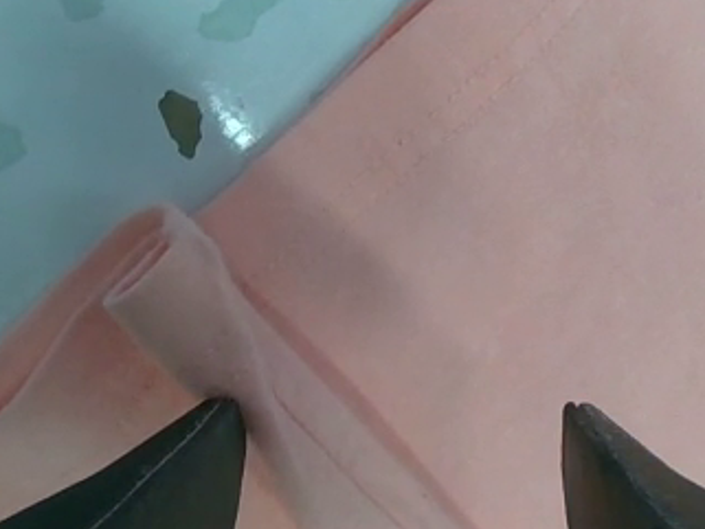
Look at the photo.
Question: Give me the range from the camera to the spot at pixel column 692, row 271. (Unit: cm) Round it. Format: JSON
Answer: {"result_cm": 22}

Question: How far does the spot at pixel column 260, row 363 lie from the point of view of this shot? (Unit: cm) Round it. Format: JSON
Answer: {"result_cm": 17}

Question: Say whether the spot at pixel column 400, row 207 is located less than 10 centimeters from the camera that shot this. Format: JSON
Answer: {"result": false}

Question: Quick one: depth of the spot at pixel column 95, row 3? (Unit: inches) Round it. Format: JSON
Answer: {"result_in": 6}

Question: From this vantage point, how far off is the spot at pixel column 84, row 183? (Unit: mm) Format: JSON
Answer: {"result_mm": 166}

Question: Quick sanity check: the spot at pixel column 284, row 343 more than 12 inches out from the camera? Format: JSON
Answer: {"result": false}

